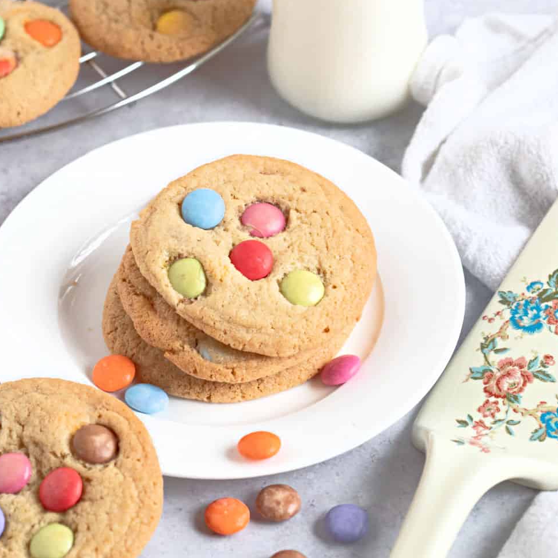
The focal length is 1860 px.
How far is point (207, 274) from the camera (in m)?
0.616
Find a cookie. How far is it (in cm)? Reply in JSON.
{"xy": [25, 494], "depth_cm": 58.7}
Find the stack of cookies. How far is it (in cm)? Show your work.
Pixel: (239, 279)
Endpoints: (113, 352), (357, 209)
Size in the image = sqrt((357 - 113)**2 + (352 - 209)**2) = 283 px
Real size ~ 9.5 cm
Depth = focal length * real size / size in the image = 1860 * 9.5 / 283 = 62.4 cm
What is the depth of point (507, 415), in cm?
61.4
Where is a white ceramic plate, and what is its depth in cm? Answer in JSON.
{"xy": [97, 239], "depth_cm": 68.1}
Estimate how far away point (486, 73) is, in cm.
74.3
